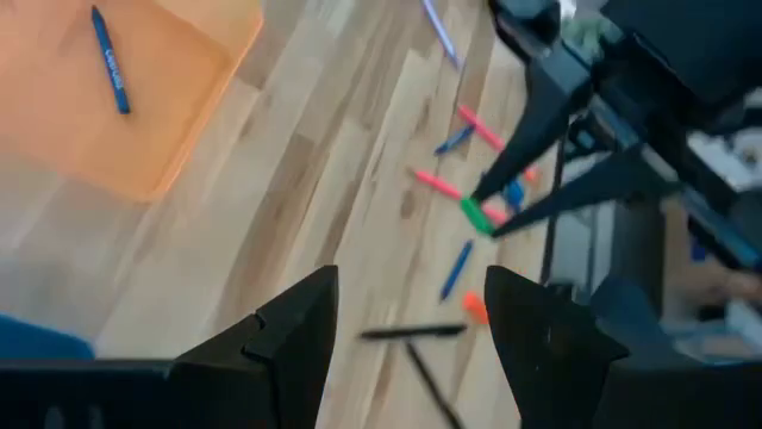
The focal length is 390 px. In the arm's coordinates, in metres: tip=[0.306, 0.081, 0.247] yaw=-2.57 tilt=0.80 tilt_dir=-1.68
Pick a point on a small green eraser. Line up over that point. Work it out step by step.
Small green eraser: at (472, 209)
Going straight down, the gripper lands at: (227, 304)
Error right in the picture ~ 0.079 m
Error up in the picture ~ 0.047 m
Picture right, in the arm's axes = (cos(yaw), sin(yaw)) = (cos(-2.57), sin(-2.57)) = (-0.841, -0.541)
Picture up, in the arm's axes = (-sin(yaw), cos(yaw)) = (0.541, -0.841)
Move = error right * picture right + error up * picture up = 0.079 * (-0.841, -0.541) + 0.047 * (0.541, -0.841) = (-0.041, -0.082) m
Goal = tip + move = (0.306, 0.081) + (-0.041, -0.082) = (0.265, -0.001) m
Distance to move = sqrt((-0.041)**2 + (-0.082)**2) = 0.092 m
Lined up before the move (within 0.02 m)? 0.092 >= 0.02, so no
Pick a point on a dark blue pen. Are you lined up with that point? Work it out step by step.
Dark blue pen: at (117, 82)
Going straight down, the gripper lands at: (227, 304)
Error right in the picture ~ -0.103 m
Error up in the picture ~ 0.169 m
Picture right, in the arm's axes = (cos(yaw), sin(yaw)) = (cos(-2.57), sin(-2.57)) = (-0.841, -0.541)
Picture up, in the arm's axes = (-sin(yaw), cos(yaw)) = (0.541, -0.841)
Move = error right * picture right + error up * picture up = -0.103 * (-0.841, -0.541) + 0.169 * (0.541, -0.841) = (0.178, -0.086) m
Goal = tip + move = (0.306, 0.081) + (0.178, -0.086) = (0.484, -0.005) m
Distance to move = sqrt(0.178**2 + (-0.086)**2) = 0.198 m
Lined up (within 0.02 m)? 0.198 >= 0.02, so no
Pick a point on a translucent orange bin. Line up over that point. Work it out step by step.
Translucent orange bin: at (181, 39)
Going straight down, the gripper lands at: (227, 304)
Error right in the picture ~ -0.063 m
Error up in the picture ~ 0.231 m
Picture right, in the arm's axes = (cos(yaw), sin(yaw)) = (cos(-2.57), sin(-2.57)) = (-0.841, -0.541)
Picture up, in the arm's axes = (-sin(yaw), cos(yaw)) = (0.541, -0.841)
Move = error right * picture right + error up * picture up = -0.063 * (-0.841, -0.541) + 0.231 * (0.541, -0.841) = (0.178, -0.160) m
Goal = tip + move = (0.306, 0.081) + (0.178, -0.160) = (0.484, -0.079) m
Distance to move = sqrt(0.178**2 + (-0.160)**2) = 0.239 m
Lined up before the move (within 0.02 m)? 0.239 >= 0.02, so no
